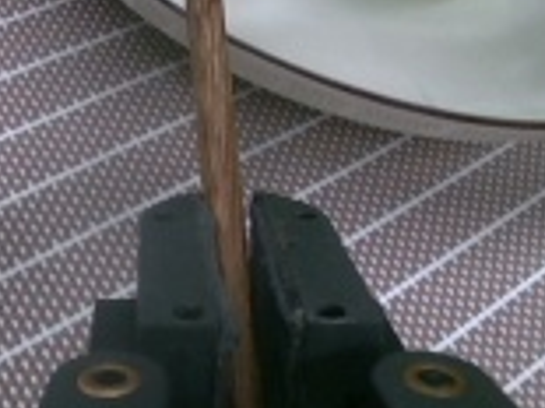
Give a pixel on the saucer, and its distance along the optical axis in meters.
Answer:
(501, 54), 0.180 meters

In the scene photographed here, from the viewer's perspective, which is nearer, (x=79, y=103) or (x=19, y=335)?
(x=19, y=335)

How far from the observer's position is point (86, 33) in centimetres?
15.8

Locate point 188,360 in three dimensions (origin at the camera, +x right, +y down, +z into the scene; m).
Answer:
(-0.008, 0.015, 0.072)

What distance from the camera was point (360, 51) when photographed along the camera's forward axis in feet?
0.55

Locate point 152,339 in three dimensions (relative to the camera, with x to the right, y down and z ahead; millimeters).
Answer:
(-11, 13, 71)

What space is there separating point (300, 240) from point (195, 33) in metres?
0.03

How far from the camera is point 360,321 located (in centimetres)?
7.6

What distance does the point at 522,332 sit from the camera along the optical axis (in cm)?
15.5

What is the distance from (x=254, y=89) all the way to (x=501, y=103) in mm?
51

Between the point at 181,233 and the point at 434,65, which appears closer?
the point at 181,233

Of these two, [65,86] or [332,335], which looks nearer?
[332,335]

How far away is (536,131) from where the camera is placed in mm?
139

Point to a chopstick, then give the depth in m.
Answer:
[205,15], 0.102 m

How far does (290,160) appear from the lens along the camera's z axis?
0.16 metres

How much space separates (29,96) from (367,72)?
0.229 feet

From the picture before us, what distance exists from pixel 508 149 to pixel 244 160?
0.06 m

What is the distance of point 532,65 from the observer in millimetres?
180

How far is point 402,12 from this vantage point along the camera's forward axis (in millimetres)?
180
